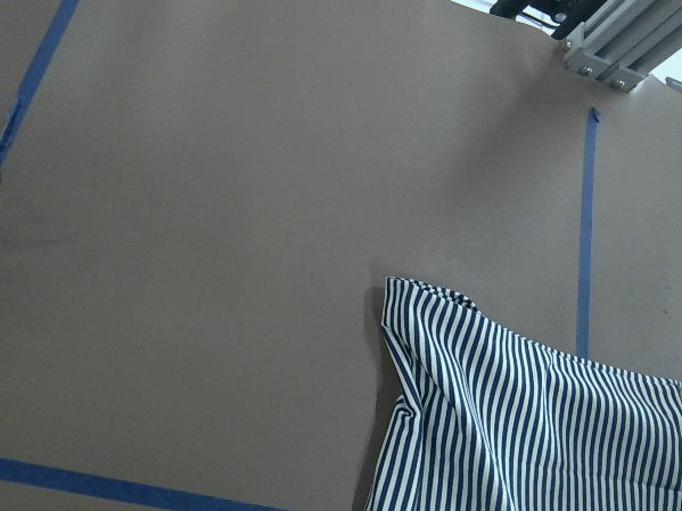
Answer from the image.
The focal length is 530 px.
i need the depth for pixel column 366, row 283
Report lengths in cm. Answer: Approximately 34.9cm
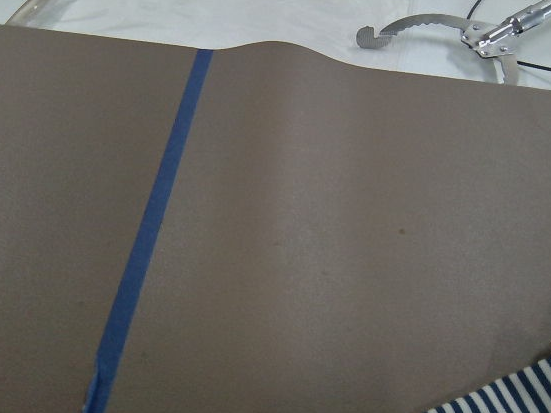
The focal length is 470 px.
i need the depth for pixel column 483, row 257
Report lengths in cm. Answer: Approximately 22.1cm
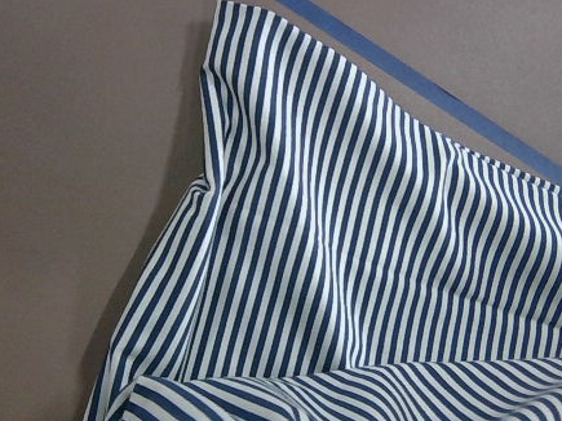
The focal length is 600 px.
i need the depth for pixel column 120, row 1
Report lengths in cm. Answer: Approximately 27.0cm
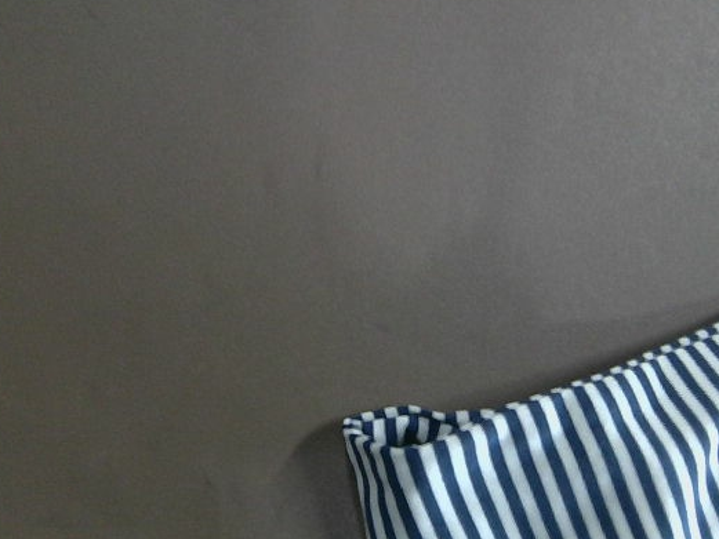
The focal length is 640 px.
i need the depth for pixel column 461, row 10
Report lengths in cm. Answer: Approximately 17.7cm
